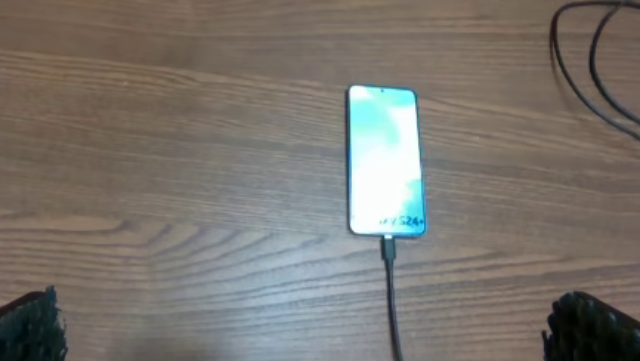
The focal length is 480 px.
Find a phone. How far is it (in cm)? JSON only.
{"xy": [386, 179], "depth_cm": 47.2}
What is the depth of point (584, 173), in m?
0.516
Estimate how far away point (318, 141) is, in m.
0.488
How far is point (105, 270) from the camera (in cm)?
41.7
